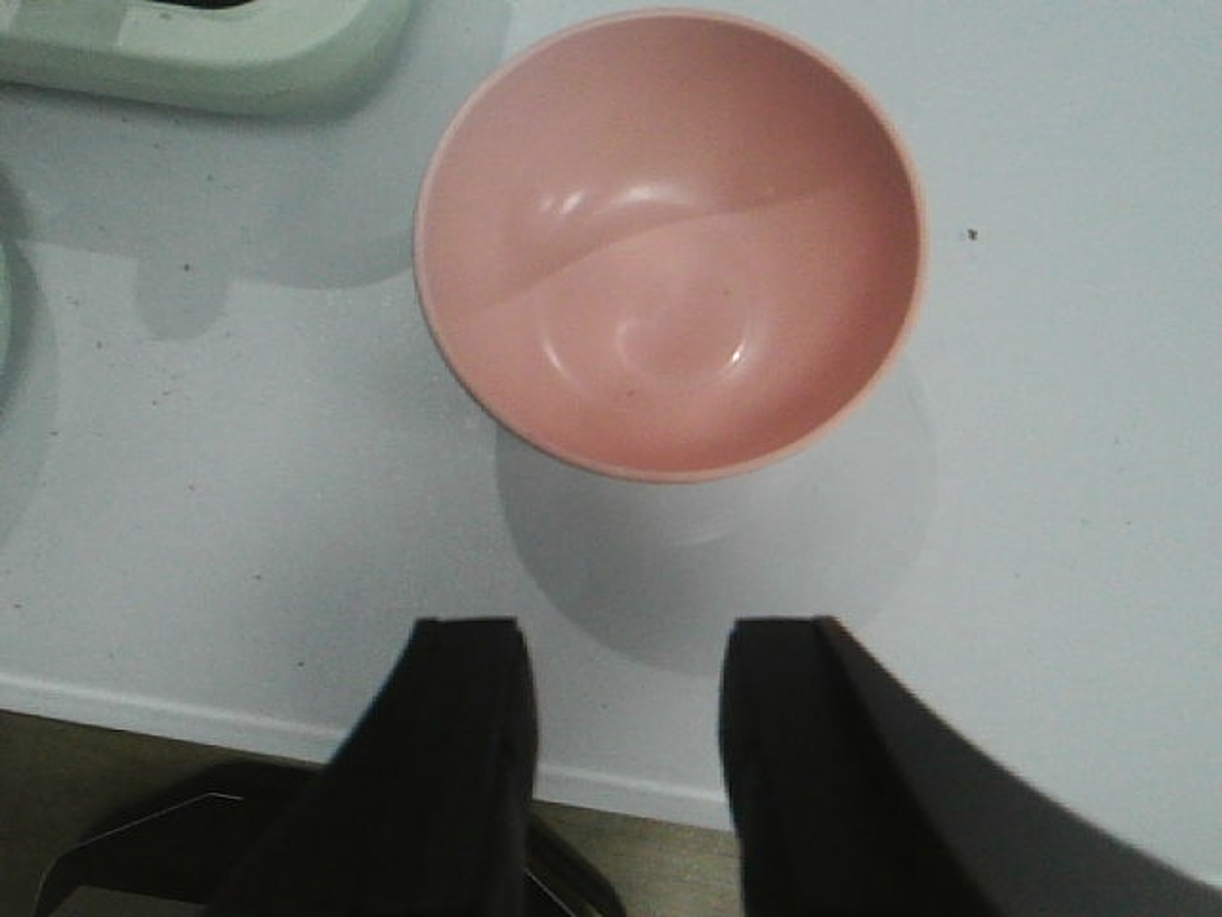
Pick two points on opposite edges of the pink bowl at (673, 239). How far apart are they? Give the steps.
Actual size ≈ 12.6 cm
Edge pixels: (498, 73), (839, 415)
Size in pixels = √((839 - 498)² + (415 - 73)²) = 483 px
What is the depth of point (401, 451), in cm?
29.6
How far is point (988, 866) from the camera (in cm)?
6.7
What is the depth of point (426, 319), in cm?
23.1
